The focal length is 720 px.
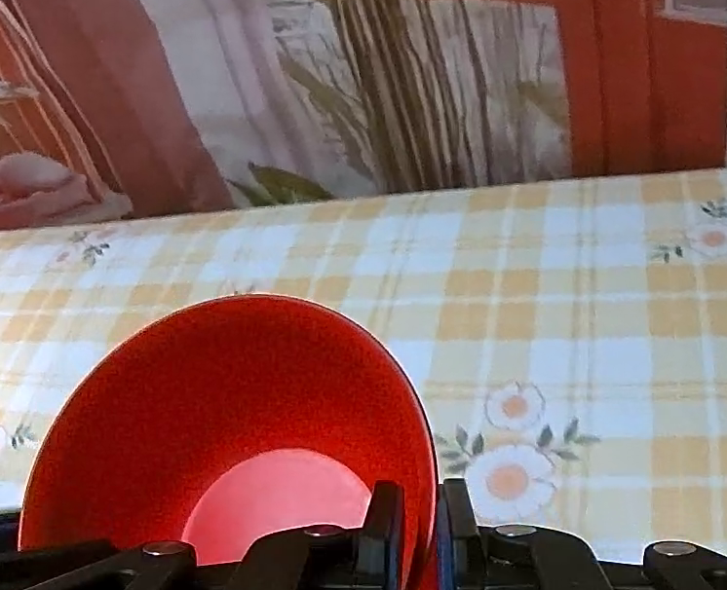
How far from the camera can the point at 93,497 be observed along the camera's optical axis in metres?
0.189

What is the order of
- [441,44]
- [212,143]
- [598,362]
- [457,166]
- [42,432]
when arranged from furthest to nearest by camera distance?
[212,143], [457,166], [441,44], [42,432], [598,362]

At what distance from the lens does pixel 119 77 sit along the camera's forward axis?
0.524m

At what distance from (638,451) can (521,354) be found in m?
0.076

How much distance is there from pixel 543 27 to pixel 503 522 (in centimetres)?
27.7

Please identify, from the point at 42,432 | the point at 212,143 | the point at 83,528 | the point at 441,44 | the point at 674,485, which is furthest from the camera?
the point at 212,143

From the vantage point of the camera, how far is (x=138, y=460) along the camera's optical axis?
0.198 m

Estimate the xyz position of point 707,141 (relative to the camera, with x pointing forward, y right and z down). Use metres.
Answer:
(0.415, 0.214, -0.098)

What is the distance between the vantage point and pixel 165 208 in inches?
24.59

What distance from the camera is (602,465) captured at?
11.10 inches

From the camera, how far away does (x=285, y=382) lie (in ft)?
0.645

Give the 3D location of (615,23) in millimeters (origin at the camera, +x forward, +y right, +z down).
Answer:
(381, 142, -157)

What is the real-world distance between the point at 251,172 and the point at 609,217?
290 mm

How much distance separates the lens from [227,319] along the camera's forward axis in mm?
192

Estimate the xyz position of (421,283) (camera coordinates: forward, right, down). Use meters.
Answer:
(0.388, 0.031, -0.006)

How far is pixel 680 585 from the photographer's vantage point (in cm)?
7.4

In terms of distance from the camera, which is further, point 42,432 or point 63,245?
point 63,245

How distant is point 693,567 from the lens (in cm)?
7.9

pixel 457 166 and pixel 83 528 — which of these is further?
pixel 457 166

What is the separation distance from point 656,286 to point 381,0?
0.235 metres

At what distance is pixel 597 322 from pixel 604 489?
0.090 metres

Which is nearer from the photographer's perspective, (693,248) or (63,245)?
(693,248)

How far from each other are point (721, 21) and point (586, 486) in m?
0.272
